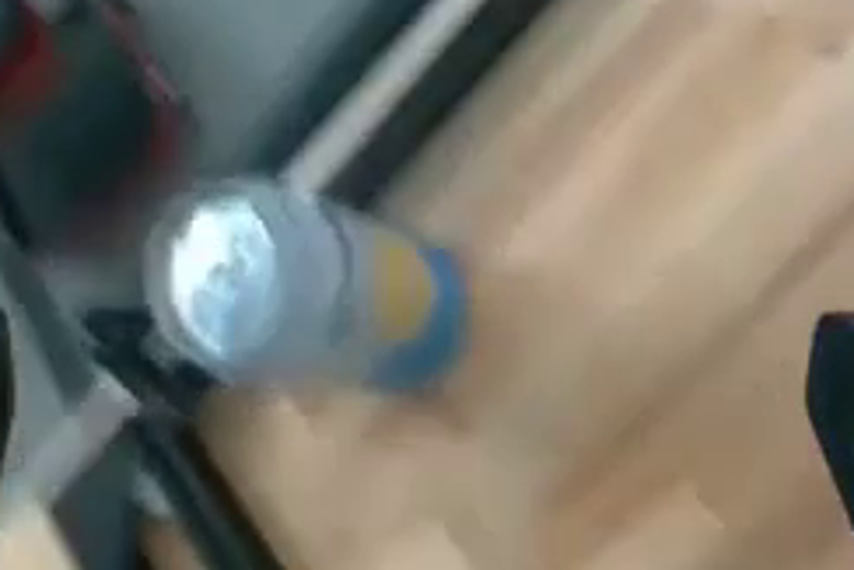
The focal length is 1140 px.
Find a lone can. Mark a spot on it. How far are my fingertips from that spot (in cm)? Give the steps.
Where the fingertips would meet: pixel (419, 359), depth ≈ 11.0 cm
Lone can: pixel (302, 291), depth ≈ 35.1 cm
Forward = object depth - fingertip depth = 35.1 - 11.0 = 24.1 cm
Right of the fingertips ≈ -1.4 cm
Down from the fingertips ≈ 2.1 cm
Distance = √(forward² + right² + down²) = √(24.1² + (-1.4)² + 2.1²) = 24.2 cm
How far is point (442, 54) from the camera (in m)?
0.46
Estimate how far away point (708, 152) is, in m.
0.41
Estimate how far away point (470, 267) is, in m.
0.45
